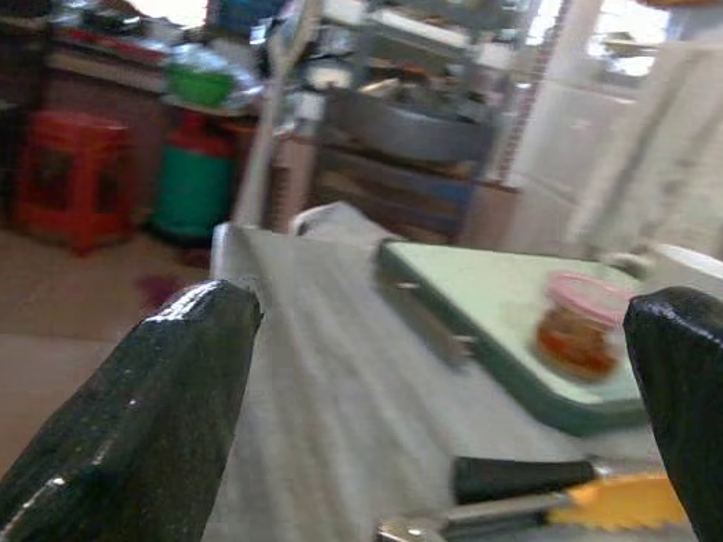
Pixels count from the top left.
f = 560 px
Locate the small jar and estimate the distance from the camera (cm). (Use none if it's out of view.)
(580,331), 39.3 centimetres
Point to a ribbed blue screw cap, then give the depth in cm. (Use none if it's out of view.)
none
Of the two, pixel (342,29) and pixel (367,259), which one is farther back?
Pixel (342,29).
